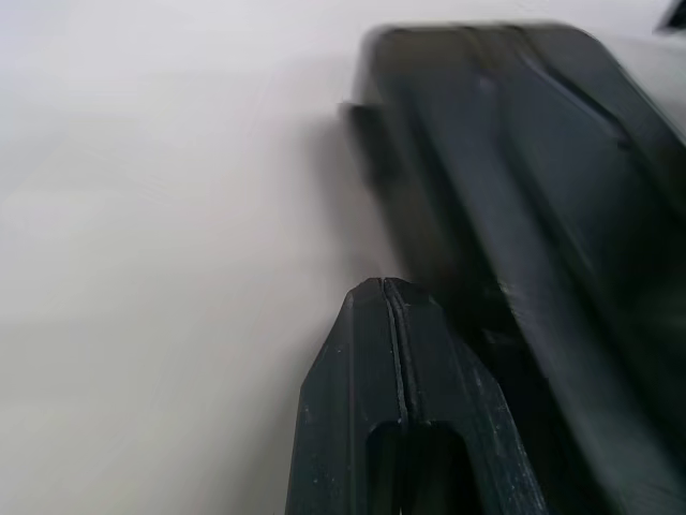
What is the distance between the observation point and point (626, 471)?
2.42 inches

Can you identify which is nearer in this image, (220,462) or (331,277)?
(220,462)

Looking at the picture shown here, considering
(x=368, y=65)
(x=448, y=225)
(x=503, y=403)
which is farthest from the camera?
(x=368, y=65)

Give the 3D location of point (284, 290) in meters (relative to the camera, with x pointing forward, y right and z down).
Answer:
(0.098, -0.013, 0.007)

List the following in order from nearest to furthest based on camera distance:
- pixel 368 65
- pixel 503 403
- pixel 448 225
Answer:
pixel 503 403, pixel 448 225, pixel 368 65

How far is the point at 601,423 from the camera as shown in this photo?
2.54 inches

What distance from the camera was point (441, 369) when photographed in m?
0.063

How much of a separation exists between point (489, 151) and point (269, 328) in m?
0.061

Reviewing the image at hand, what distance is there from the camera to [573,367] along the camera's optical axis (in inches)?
2.69

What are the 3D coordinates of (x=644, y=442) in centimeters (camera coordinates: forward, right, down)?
(6.4, 4.6, 2.8)

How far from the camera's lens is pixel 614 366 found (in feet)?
0.227

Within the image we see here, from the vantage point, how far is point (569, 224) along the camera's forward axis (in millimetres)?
83

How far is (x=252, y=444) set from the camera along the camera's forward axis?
3.10 inches

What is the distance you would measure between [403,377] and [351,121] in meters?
0.082

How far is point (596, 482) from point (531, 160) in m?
0.062

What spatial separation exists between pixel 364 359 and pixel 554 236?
4.6cm

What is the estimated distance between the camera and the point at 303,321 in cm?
9.3

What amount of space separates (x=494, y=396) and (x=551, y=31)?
10.7 centimetres

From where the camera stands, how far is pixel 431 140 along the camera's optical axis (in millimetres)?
91

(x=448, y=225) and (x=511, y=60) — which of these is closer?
(x=448, y=225)

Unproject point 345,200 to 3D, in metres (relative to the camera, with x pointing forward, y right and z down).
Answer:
(0.112, 0.001, -0.015)

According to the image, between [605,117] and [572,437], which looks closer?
[572,437]

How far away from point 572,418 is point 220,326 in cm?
6.8
